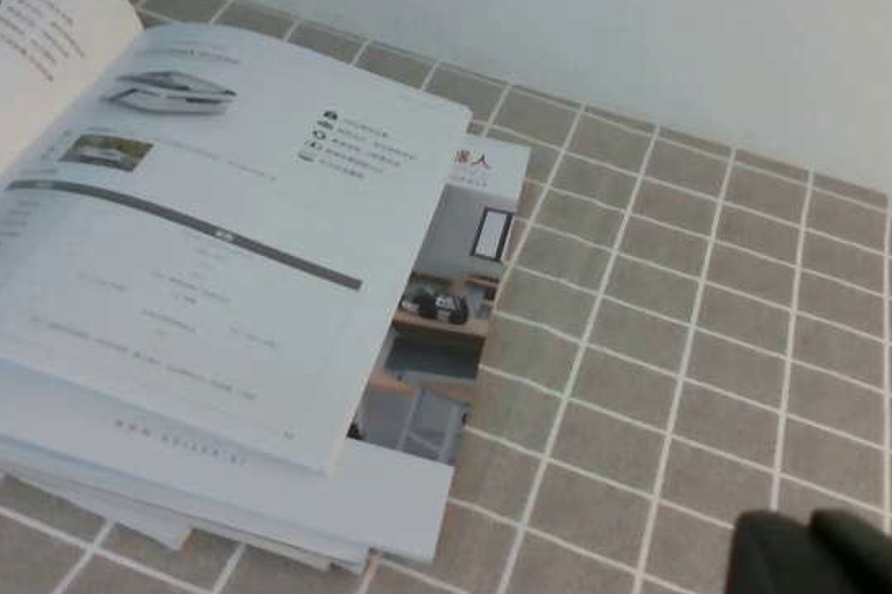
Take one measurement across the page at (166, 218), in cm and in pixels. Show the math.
Actual size ≈ 19.7 cm
Edges: (19, 169), (399, 296)
Size in pixels = √((399 − 19)² + (296 − 169)²) = 401 px
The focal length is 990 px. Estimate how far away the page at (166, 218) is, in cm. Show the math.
Depth = focal length × actual size / size in pixels = 990 × 19.7 / 401 = 48.6 cm
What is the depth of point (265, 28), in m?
0.64
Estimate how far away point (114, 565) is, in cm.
36.4
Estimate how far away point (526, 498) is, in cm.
41.5
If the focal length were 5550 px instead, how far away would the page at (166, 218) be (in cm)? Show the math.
Depth = focal length × actual size / size in pixels = 5550 × 19.7 / 401 = 272.7 cm
